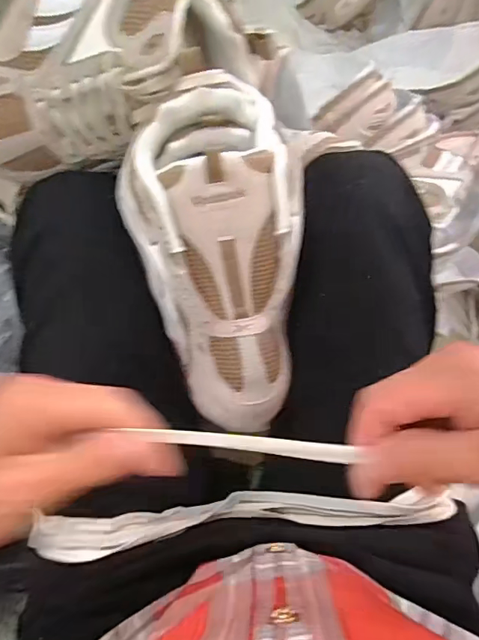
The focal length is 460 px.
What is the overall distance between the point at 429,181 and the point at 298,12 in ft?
1.800

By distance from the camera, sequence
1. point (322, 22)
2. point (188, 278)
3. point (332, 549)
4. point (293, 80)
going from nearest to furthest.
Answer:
point (188, 278)
point (332, 549)
point (293, 80)
point (322, 22)

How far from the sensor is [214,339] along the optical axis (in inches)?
13.67

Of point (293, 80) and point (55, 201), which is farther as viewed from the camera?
point (293, 80)

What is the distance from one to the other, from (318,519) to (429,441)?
0.201 metres

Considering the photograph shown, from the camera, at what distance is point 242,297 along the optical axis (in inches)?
12.93

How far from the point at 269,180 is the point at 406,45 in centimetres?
66.9

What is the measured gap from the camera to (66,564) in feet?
1.076

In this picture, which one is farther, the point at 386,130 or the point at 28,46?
the point at 386,130

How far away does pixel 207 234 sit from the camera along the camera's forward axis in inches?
11.97

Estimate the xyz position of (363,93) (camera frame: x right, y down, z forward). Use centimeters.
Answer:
(16.1, -29.3, 59.9)

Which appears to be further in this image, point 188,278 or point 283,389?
point 283,389

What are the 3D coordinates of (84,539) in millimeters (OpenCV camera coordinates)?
(-110, 156, 330)

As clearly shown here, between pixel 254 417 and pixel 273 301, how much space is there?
9.1cm

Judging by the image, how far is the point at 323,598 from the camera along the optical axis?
227 millimetres

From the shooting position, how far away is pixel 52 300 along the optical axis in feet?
1.231

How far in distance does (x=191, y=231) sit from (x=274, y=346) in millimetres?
108

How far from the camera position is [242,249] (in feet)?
1.022

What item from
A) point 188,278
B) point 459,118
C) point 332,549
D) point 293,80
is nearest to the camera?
point 188,278

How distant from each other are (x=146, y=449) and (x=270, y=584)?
108 mm

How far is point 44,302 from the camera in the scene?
14.63 inches

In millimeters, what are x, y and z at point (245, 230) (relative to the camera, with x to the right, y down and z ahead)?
(4, -59, 306)

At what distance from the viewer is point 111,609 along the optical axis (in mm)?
327
